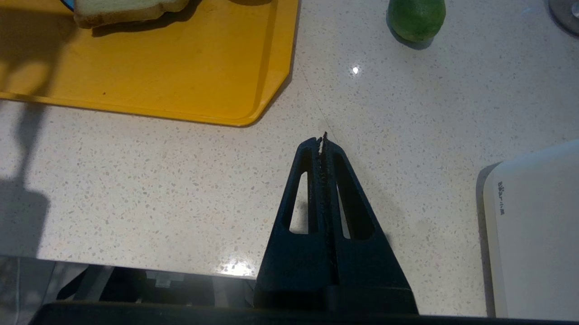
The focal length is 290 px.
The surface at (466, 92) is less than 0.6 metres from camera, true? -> Yes
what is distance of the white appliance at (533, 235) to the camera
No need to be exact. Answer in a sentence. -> The white appliance at (533, 235) is at a depth of 0.24 metres.
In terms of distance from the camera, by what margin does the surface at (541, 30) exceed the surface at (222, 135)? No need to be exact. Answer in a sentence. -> In this image, the surface at (541, 30) is behind the surface at (222, 135) by roughly 0.07 metres.
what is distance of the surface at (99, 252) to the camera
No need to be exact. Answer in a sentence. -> From the viewpoint of this photo, the surface at (99, 252) is 0.28 metres away.
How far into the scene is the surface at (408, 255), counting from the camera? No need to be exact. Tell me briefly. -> The surface at (408, 255) is at a depth of 0.30 metres.
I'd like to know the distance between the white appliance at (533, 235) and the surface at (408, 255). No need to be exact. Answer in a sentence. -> The real-world distance between the white appliance at (533, 235) and the surface at (408, 255) is approximately 0.11 metres.
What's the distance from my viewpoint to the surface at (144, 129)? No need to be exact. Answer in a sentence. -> From where the picture was taken, the surface at (144, 129) is about 0.32 metres away.
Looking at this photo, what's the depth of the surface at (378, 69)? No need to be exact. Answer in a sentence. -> The camera sees the surface at (378, 69) at a depth of 0.35 metres.
